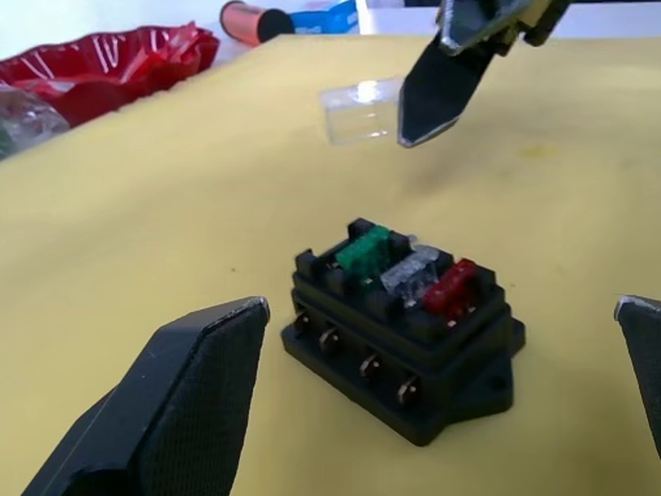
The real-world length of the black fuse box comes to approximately 2.8 inches.
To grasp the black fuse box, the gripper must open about 2.0 inches.
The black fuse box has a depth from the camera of 5.4 inches.
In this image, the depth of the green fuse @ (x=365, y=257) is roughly 6.1 inches.
